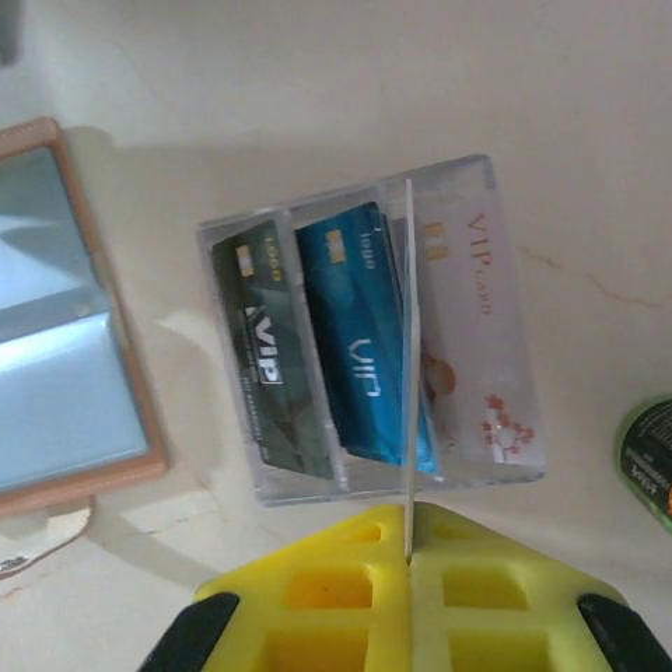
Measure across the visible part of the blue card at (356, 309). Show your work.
True size ≈ 8.8 cm
Opposite edges: (339, 213), (384, 462)
Size in pixels = √((384 − 339)² + (462 − 213)²) = 253 px
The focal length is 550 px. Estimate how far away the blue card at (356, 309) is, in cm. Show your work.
Depth = focal length × true size ÷ size in pixels = 550 × 8.8 ÷ 253 = 19.1 cm
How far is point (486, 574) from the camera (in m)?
0.07
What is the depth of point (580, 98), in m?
0.22
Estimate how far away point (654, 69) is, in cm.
21.6
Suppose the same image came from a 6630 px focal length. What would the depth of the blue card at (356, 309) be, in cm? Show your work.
Depth = focal length × true size ÷ size in pixels = 6630 × 8.8 ÷ 253 = 230.6 cm
